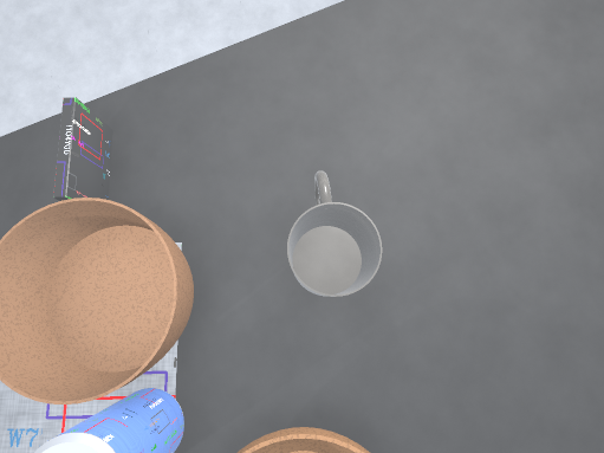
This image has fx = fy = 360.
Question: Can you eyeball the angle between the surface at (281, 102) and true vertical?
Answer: roughly 90 degrees

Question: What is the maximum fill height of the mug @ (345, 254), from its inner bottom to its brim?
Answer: roughly 8.6 centimetres

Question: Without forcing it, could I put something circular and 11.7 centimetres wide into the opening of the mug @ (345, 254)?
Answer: nope

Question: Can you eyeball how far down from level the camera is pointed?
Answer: roughly 79 degrees

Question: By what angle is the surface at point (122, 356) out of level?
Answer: roughly 0 degrees

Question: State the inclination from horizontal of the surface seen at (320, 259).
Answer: roughly 0 degrees

